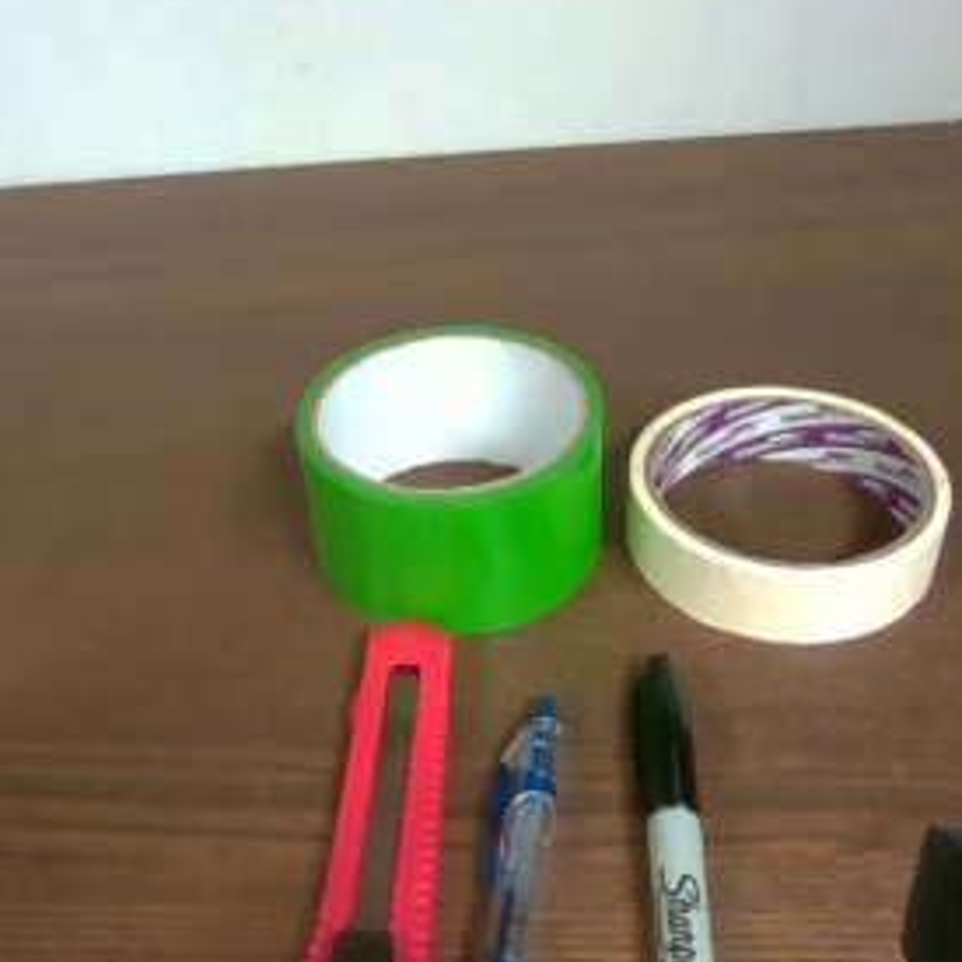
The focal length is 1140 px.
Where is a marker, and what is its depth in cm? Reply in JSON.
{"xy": [655, 708], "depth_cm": 29.3}
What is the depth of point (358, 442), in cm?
36.7
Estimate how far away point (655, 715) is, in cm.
29.1
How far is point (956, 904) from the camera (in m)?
0.089
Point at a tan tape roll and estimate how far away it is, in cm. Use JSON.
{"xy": [781, 603], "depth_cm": 30.8}
